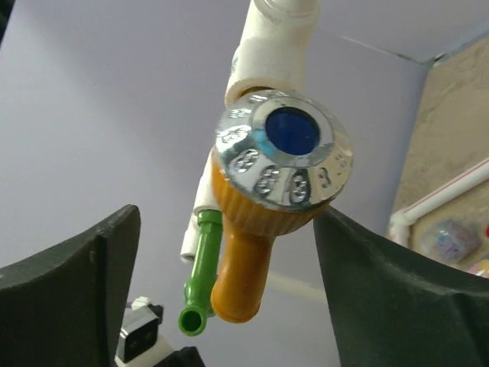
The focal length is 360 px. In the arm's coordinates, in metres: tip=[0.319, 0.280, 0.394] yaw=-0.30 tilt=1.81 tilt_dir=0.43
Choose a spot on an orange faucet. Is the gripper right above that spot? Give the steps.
Orange faucet: at (242, 268)
Going straight down, the gripper lands: right of the image
Offset right in the image: about -0.015 m
Offset up in the image: about -0.023 m
Image right, in the arm's axes = (cos(yaw), sin(yaw)) = (cos(-0.30), sin(-0.30)) = (0.955, -0.296)
Image up, in the arm's axes = (-sin(yaw), cos(yaw)) = (0.296, 0.955)
Move = offset right * image right + offset up * image up = -0.015 * (0.955, -0.296) + (-0.023) * (0.296, 0.955) = (-0.021, -0.018) m
New position = tip + move = (0.319, 0.280) + (-0.021, -0.018) = (0.298, 0.262) m
Distance to move = sqrt((-0.021)^2 + (-0.018)^2) = 0.028 m
Lined up (within 0.02 m)? 0.028 >= 0.02, so no
